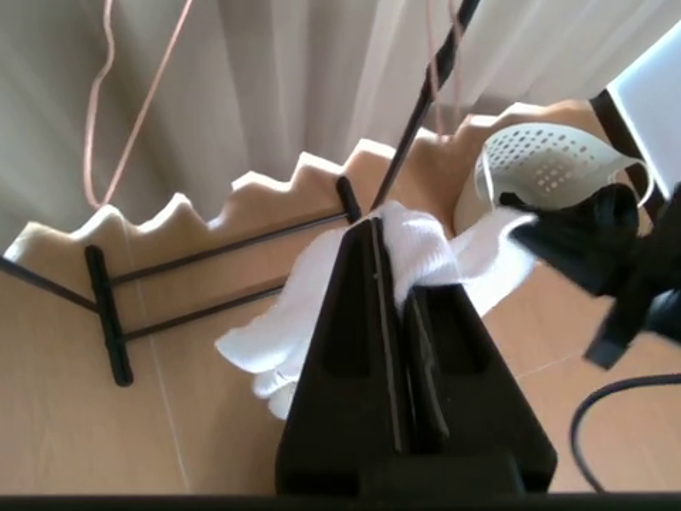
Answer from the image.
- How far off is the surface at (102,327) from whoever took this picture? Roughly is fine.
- Measured from the camera, the surface at (102,327) is 4 ft away.
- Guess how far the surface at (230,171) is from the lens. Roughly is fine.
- In camera coordinates, the surface at (230,171) has a depth of 4 ft.
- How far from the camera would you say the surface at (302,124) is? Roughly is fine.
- The estimated depth of the surface at (302,124) from the camera is 4 ft.
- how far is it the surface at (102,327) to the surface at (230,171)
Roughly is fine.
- The direct distance between the surface at (102,327) and the surface at (230,171) works out to 2 ft.
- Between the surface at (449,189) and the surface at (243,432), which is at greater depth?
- When the surface at (449,189) and the surface at (243,432) are compared by camera distance, the farther is the surface at (449,189).
